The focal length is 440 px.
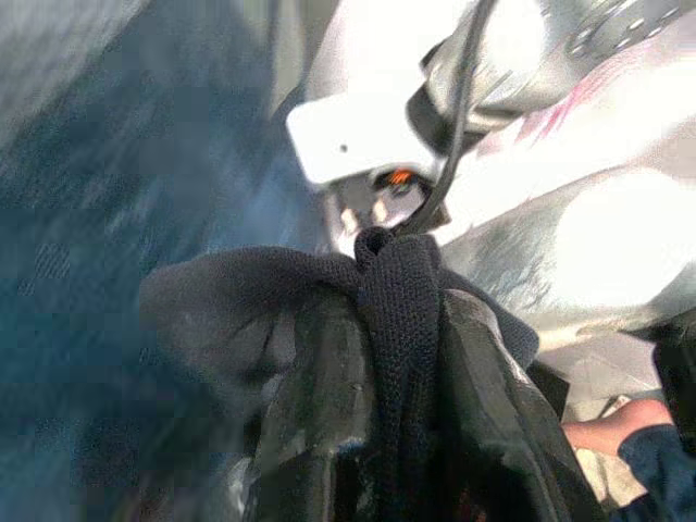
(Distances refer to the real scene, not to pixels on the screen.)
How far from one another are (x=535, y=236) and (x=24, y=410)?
0.852 ft

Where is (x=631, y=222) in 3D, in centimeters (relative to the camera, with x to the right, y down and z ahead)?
(13.8, -1.8, 21.8)

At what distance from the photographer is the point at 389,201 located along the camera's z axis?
0.204 m

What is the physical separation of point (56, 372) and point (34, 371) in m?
0.011

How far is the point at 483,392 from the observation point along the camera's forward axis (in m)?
0.060

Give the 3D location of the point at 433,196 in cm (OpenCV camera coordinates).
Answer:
(3.4, -2.6, 18.5)

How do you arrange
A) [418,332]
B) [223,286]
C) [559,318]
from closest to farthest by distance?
[418,332] < [223,286] < [559,318]

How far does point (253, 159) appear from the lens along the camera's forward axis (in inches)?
11.94

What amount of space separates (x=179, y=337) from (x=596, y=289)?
0.203 m

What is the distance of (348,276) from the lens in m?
0.085

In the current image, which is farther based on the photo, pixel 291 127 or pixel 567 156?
pixel 567 156

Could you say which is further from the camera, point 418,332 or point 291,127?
point 291,127

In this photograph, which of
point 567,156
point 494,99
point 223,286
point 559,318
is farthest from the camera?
point 567,156

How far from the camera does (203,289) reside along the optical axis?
0.100 m

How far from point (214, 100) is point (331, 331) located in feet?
0.706

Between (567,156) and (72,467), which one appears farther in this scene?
(567,156)

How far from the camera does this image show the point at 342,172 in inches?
7.64

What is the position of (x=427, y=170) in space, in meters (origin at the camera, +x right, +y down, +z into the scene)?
(0.034, -0.040, 0.198)

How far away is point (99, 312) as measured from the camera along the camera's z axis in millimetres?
204

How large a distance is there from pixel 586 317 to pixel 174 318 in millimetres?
205

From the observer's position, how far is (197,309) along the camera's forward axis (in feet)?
0.332

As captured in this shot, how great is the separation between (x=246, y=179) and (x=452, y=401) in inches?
10.38

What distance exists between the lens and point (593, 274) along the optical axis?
225mm
